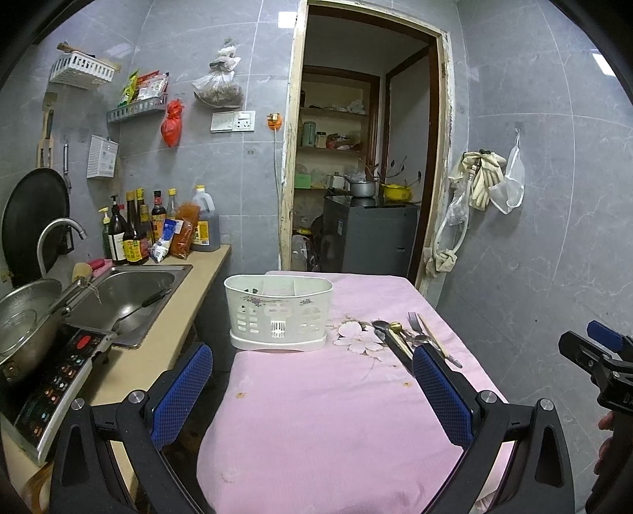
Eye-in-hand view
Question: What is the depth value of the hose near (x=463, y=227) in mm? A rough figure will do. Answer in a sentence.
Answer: The hose near (x=463, y=227) sits about 933mm away.

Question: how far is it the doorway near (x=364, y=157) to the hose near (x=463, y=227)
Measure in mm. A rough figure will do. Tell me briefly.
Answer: 1431mm

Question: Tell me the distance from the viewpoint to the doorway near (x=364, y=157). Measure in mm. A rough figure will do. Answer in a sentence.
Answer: It's about 2045mm away.

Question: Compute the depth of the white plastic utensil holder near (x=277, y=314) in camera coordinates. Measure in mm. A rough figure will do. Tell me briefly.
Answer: Approximately 397mm.

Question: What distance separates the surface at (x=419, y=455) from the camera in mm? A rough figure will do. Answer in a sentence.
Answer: I'd estimate 237mm.

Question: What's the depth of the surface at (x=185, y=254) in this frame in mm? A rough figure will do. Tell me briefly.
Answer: Somewhere near 783mm.

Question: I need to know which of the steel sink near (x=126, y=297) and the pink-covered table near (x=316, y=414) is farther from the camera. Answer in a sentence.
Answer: The steel sink is further away.

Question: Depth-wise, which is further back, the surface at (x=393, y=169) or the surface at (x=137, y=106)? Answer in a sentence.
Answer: The surface at (x=393, y=169) is more distant.

